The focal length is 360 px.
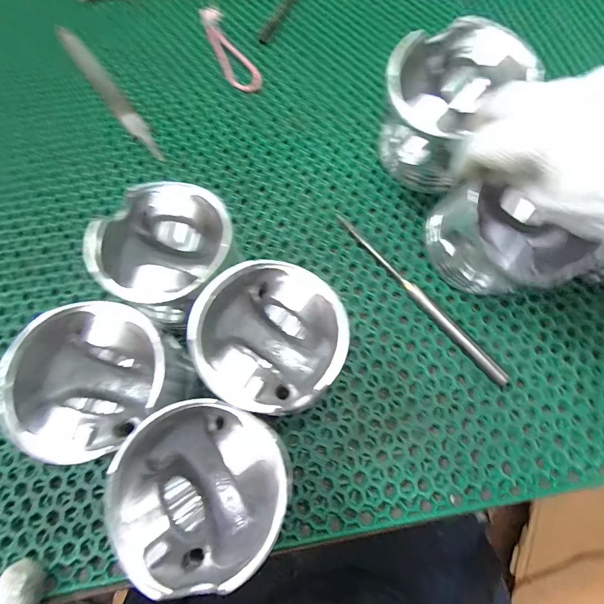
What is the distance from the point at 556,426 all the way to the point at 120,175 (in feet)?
1.38

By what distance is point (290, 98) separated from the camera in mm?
372

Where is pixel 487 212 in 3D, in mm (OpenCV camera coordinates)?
(136, -66, 264)

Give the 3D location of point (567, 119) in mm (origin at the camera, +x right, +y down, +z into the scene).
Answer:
(131, -90, 177)

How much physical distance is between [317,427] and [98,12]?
0.54m

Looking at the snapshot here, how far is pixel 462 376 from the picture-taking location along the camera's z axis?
27.0 centimetres

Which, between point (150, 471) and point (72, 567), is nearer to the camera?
point (150, 471)

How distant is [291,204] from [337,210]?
0.04 m

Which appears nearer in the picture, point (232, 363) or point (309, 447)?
point (232, 363)

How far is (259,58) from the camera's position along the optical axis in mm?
387

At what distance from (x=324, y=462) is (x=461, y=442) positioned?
0.10 m

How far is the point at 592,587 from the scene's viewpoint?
0.62 m

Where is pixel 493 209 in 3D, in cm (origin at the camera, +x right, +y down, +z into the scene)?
(14.0, -6.8, 26.1)

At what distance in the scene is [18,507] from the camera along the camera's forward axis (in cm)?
24.2

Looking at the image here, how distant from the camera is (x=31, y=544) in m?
0.23

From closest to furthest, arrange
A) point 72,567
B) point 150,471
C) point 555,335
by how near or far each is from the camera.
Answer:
point 150,471
point 72,567
point 555,335

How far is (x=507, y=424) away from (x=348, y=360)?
120 mm

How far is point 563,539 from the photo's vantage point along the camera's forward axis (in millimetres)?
588

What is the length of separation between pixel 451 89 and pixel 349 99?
0.13 meters

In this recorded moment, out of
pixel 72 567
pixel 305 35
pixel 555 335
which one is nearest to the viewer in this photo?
pixel 72 567

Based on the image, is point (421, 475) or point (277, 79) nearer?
point (421, 475)

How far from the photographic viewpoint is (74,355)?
235 mm

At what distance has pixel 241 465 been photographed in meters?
0.19
